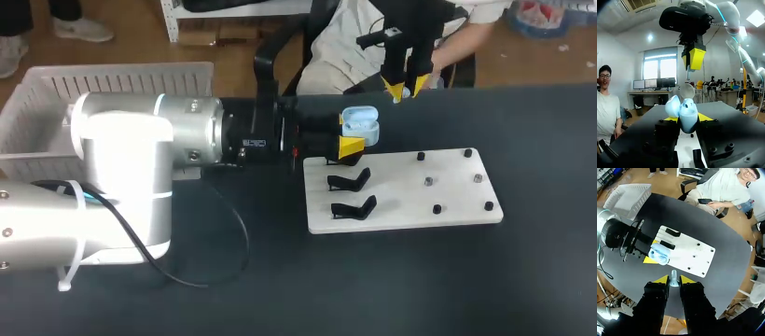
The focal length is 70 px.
Could you check if the point at (672,60) is closer to the camera than 6.2 m? Format: JSON
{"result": true}

How far apart are the point at (641,31) and the point at (672,60) in real space, point to point? Give it in m. Round it. Format: JSON
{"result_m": 1.8}

Using depth, how far is the point at (663,61) from the point at (627,93)? Give it in m. Round it. Format: JSON
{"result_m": 2.0}

How far does the point at (641,31) lie from the point of view of this shot? Give it in m. Round it. Format: JSON
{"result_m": 1.6}

Depth reading at the point at (717,62)? Give it in m. Round it. Format: JSON
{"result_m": 2.7}

I need to know which of the point at (627,93) and the point at (663,61) is farther from the camera. Format: JSON
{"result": "point at (663,61)"}

Estimate depth: the point at (694,75). Give it in m. Round it. Format: JSON
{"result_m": 2.8}

So how far away from us is the point at (651,75) in this picture? Give it in m. Round it. Format: JSON
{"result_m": 3.0}

